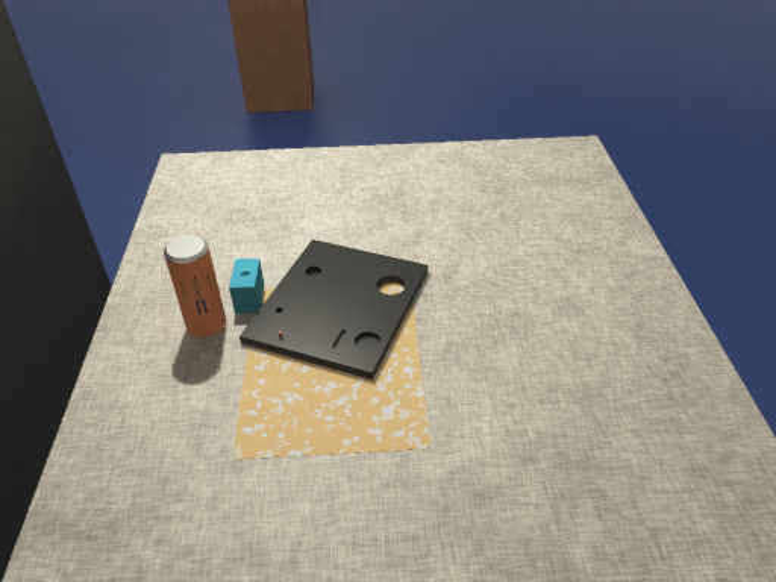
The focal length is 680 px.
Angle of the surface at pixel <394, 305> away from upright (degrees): 89
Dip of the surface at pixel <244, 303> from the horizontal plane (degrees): 90
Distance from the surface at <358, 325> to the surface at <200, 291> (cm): 20
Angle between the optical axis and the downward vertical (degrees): 48
